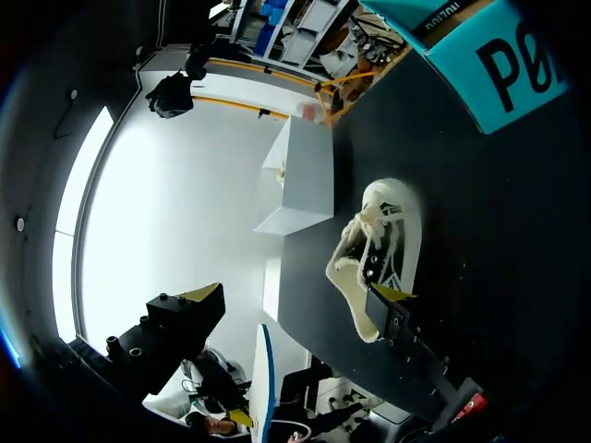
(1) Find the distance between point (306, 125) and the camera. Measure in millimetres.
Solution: 523mm.
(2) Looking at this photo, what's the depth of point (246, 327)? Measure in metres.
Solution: 1.467m.
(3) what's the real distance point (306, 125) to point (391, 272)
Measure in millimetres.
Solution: 464mm.
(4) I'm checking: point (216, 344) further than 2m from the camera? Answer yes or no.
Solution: No.
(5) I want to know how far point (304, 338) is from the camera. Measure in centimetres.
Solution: 51.9cm.
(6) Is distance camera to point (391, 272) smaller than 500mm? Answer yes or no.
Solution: Yes.
